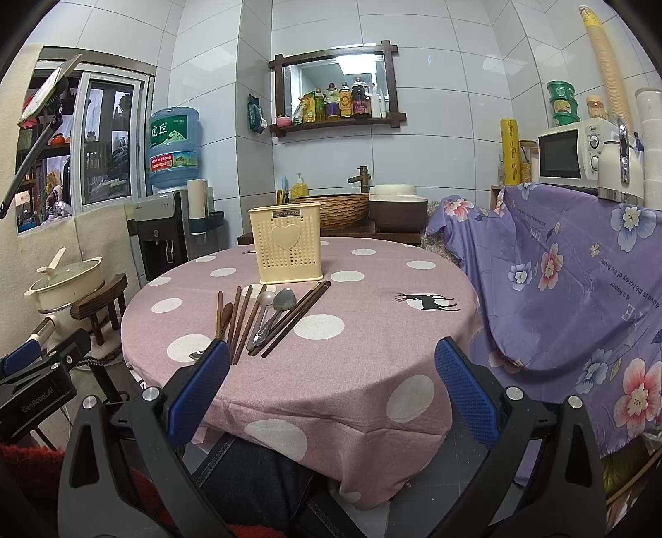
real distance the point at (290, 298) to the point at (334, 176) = 112.8 cm
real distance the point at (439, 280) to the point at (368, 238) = 42.9 cm
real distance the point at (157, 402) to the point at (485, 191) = 157.5 cm
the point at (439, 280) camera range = 48.9 cm
